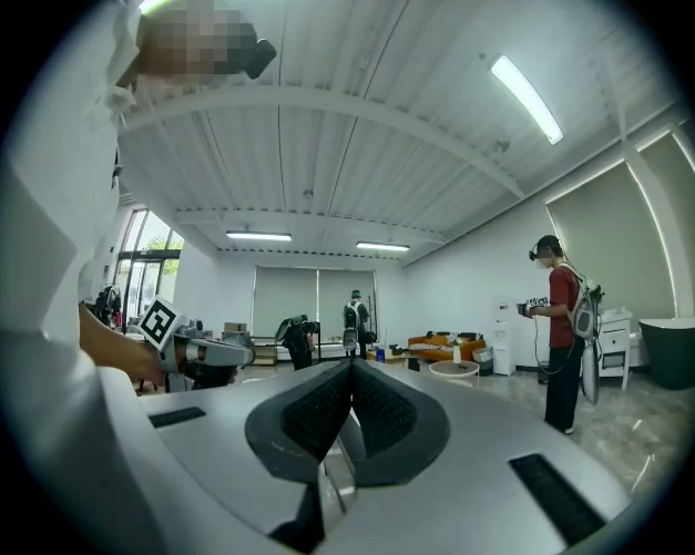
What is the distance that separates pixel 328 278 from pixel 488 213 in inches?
162.93

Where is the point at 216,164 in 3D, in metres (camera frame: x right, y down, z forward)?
(-1.668, -1.430, 1.574)

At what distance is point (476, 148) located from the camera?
4.579 ft

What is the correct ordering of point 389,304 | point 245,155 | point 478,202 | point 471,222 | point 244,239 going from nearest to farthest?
1. point 245,155
2. point 478,202
3. point 471,222
4. point 244,239
5. point 389,304

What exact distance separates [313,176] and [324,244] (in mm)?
2201

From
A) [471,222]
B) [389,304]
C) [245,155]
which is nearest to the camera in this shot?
[245,155]

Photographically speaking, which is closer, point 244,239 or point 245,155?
point 245,155

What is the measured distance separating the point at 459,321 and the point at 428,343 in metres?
0.928

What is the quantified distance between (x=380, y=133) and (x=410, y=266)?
4.229 m

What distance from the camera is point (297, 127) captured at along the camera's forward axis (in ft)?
4.330

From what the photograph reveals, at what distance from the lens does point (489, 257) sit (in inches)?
103.79

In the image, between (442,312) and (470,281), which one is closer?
(470,281)

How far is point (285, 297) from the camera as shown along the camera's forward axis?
446.6 cm

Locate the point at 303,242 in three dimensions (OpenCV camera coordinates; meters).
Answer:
(-1.083, -0.865, 3.974)

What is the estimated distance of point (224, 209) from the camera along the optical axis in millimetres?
2500

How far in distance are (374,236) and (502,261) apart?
105.43 inches

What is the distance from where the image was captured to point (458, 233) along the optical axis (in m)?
3.157

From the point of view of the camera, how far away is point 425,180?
2.021 metres

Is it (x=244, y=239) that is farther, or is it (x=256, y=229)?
(x=244, y=239)

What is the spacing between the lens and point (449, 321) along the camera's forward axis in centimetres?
355.1

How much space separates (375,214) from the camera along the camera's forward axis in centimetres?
290.3

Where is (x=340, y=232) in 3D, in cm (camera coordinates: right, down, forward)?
(-14.5, -98.1, 353.8)

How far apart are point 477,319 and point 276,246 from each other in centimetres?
495.5
